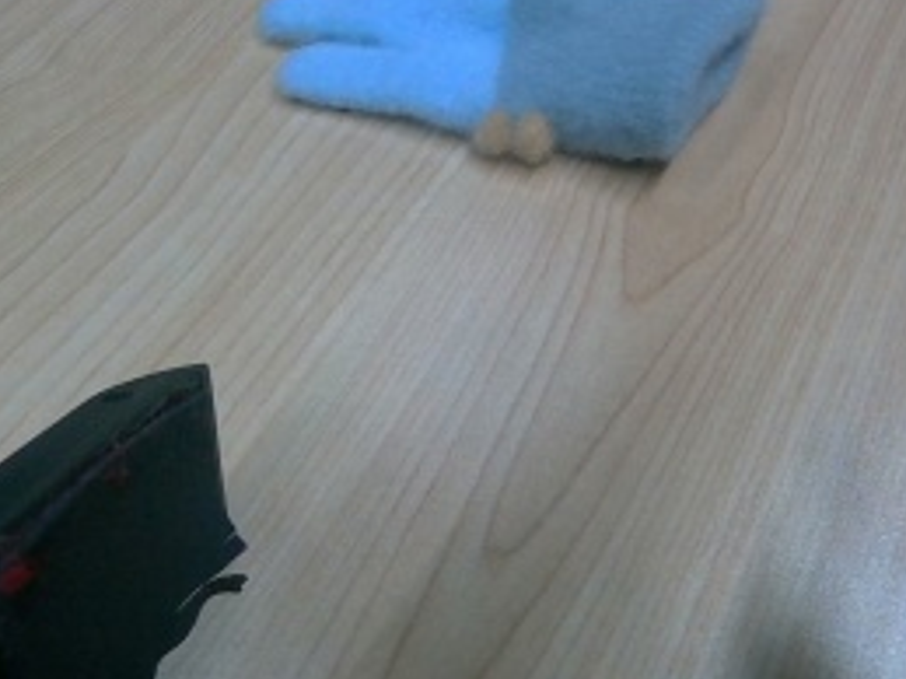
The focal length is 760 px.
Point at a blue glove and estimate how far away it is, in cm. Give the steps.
Position in the image: (533, 50)
Edge pixels: (288, 57), (739, 57)
Apparent size = 739 − 288 = 451 px
Physical size ≈ 11.2 cm
Distance from the camera = focal length × physical size ÷ apparent size = 760 × 11.2 ÷ 451 = 18.9 cm
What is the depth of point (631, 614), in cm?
11.9
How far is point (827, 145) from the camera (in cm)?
17.3
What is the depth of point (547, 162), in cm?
17.5
